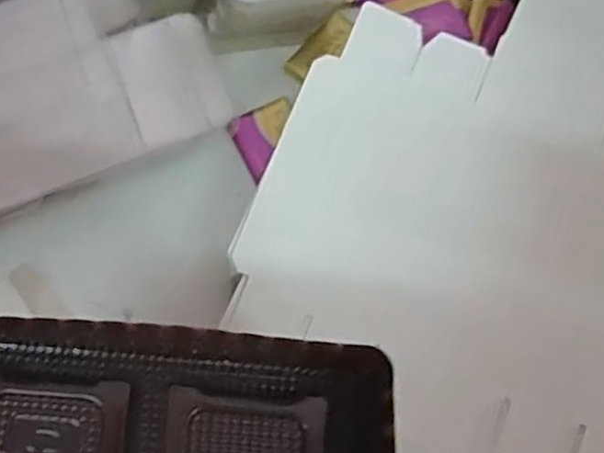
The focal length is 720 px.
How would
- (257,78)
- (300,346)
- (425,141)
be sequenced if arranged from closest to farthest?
(300,346) → (425,141) → (257,78)

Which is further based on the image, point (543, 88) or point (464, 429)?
point (543, 88)

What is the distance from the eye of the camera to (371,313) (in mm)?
306

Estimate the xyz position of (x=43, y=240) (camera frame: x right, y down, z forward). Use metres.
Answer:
(-0.122, 0.006, 0.327)

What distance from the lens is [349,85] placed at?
1.057 feet

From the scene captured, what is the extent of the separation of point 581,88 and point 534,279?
8.5cm

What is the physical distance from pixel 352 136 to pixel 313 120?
18 mm

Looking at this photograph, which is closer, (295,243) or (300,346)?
(300,346)

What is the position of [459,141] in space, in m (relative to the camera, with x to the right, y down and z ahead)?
(0.065, -0.035, 0.327)

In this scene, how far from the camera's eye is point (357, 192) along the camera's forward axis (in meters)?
0.32

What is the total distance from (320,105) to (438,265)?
0.08 m

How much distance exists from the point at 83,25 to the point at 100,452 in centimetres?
21.6

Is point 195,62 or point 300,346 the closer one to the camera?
point 300,346

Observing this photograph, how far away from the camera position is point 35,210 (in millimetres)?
325

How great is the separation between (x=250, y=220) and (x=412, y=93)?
0.09 metres

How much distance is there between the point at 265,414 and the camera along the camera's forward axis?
17.8 centimetres

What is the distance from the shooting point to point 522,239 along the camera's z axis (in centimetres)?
32.3

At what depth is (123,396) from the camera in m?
0.17

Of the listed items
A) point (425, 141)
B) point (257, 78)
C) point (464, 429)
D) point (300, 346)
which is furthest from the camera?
point (257, 78)

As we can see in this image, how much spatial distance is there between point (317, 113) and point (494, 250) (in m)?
0.09

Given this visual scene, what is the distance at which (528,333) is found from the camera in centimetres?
30.6

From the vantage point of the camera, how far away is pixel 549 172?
33.0cm

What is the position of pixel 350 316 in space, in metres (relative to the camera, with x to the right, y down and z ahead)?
(0.019, 0.038, 0.304)
